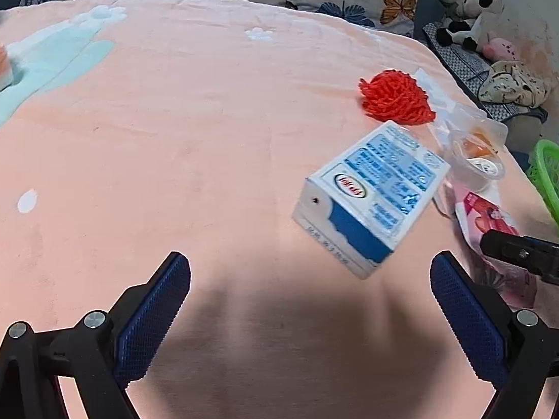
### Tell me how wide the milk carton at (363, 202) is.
It measures about 2.4 inches.

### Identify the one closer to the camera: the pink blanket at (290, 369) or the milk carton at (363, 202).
That would be the pink blanket.

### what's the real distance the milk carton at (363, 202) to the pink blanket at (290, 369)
It's about 4.0 inches.

